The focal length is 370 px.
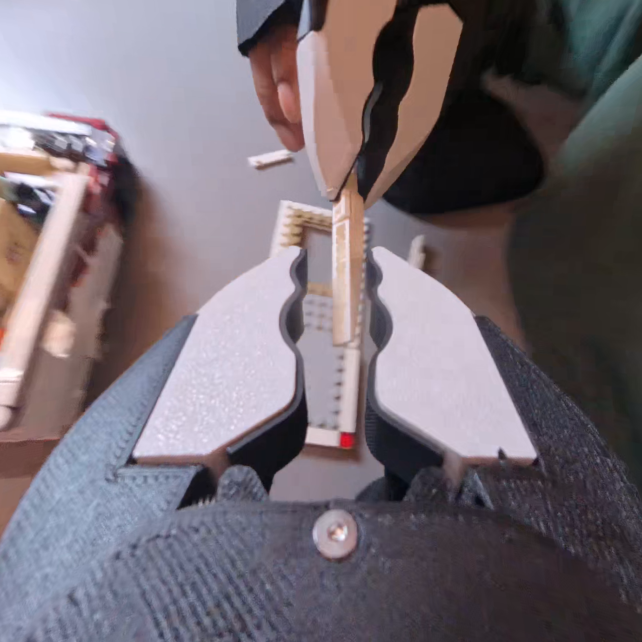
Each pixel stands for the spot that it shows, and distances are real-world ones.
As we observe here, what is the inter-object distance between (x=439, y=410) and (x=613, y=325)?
0.699 feet

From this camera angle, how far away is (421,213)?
0.961 ft

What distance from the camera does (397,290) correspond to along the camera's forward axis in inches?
4.03

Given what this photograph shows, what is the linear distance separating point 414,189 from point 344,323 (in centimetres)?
19.6

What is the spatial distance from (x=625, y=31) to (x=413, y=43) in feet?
0.76

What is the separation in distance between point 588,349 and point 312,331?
17.5 centimetres

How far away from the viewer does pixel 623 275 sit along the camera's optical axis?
8.44 inches

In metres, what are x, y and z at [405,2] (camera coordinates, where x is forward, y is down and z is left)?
(0.149, -0.143, -0.039)

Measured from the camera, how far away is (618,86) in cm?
22.0

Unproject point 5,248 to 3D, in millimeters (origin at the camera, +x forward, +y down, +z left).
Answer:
(178, -35, 145)

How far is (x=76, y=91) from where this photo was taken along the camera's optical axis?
272 mm

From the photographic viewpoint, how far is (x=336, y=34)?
0.12m

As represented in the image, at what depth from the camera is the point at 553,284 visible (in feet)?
0.82

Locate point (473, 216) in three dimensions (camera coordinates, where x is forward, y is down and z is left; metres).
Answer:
(0.302, -0.091, -0.131)

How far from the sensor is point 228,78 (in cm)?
30.6

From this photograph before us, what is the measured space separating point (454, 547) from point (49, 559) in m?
0.05

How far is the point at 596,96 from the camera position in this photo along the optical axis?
11.07 inches

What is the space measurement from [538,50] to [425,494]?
15.75 inches
